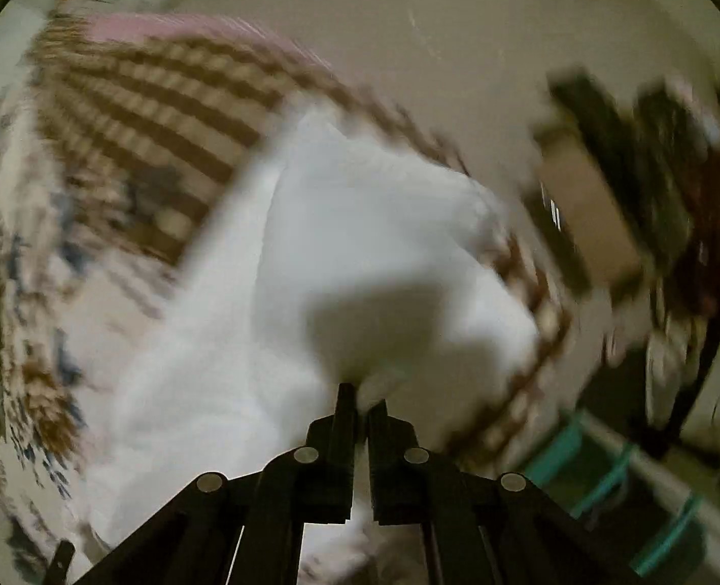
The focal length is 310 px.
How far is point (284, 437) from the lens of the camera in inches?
5.56

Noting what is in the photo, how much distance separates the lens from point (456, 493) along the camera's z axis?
57 mm

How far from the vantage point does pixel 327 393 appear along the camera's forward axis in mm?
142

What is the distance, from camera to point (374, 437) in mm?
88

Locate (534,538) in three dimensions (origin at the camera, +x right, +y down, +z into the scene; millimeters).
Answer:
(35, 50, 39)

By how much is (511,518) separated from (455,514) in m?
0.013

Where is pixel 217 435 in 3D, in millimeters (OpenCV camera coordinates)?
(-77, 75, 138)

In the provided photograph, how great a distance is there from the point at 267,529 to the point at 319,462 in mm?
28

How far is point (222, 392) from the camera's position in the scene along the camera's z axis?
141mm

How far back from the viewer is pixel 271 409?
142 mm

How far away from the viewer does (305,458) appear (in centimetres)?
7.2

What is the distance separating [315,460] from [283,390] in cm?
7.4

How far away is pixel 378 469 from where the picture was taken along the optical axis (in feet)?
0.233

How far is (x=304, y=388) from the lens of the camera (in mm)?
142

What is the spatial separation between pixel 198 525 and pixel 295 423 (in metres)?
0.098

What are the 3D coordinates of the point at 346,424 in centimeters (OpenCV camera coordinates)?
(-0.5, 4.3, 9.4)

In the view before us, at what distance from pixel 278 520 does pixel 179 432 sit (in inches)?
4.97
